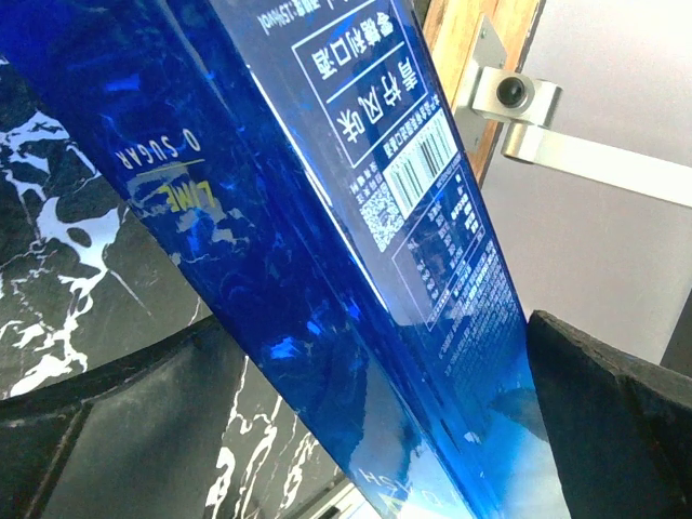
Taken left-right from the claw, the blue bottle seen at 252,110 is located 0.019 metres to the left.
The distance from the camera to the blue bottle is 0.072 metres.
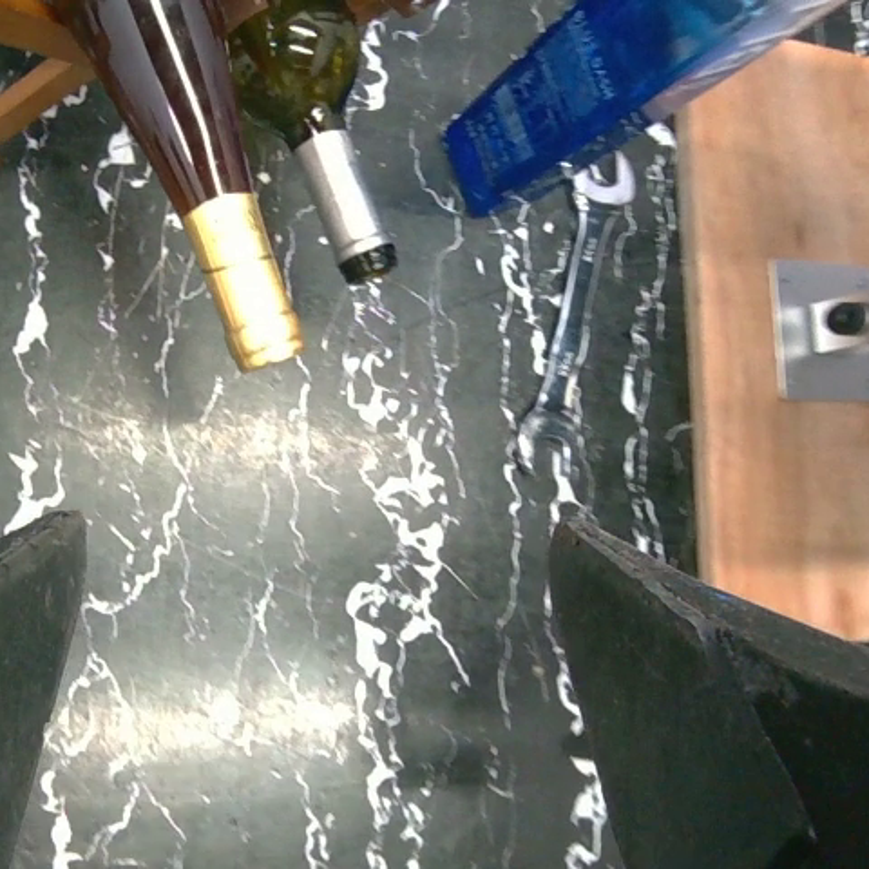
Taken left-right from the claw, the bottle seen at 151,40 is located 0.060 metres to the left.
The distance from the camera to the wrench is 0.490 metres.
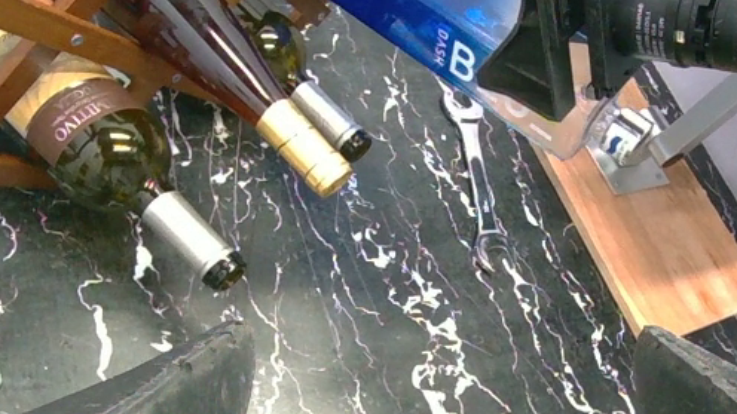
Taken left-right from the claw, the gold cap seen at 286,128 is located 0.103 metres to the left.
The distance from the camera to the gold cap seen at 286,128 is 0.405 metres.
